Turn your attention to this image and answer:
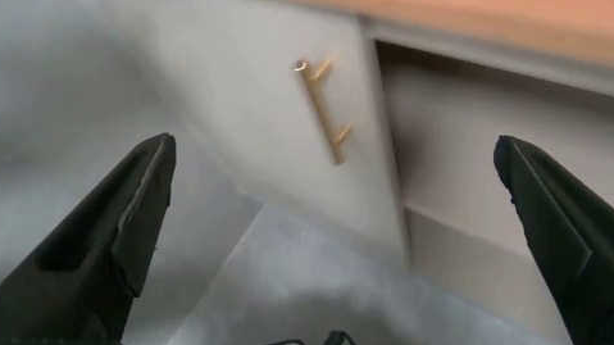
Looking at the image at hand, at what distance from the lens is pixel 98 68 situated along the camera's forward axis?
2.185ft

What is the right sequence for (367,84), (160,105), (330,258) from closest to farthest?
(367,84) → (160,105) → (330,258)

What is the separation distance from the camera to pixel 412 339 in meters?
0.860

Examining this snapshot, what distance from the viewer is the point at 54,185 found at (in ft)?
2.175

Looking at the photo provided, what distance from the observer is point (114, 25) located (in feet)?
2.009

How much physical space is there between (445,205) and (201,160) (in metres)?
0.535

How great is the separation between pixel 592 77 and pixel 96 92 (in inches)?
26.49

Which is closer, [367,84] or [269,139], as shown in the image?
[367,84]

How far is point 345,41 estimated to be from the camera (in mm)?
342

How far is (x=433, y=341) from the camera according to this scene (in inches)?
33.37

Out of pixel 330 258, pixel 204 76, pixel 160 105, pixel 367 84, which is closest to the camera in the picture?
pixel 367 84

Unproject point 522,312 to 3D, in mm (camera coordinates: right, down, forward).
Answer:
(371, 241, 727)

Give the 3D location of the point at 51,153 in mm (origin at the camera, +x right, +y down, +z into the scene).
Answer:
(-395, -30, 645)

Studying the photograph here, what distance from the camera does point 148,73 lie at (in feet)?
2.313

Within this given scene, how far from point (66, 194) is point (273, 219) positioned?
1.691 feet

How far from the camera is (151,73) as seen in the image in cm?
69.5

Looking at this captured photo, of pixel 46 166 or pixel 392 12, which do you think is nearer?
pixel 392 12

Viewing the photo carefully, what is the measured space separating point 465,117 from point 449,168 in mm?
87

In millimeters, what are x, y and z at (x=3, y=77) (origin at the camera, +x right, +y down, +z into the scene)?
(-413, -129, 560)

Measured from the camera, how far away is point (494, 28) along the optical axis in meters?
0.237

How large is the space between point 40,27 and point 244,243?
667 millimetres

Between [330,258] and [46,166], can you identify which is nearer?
[46,166]

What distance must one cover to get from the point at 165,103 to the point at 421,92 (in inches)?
18.04
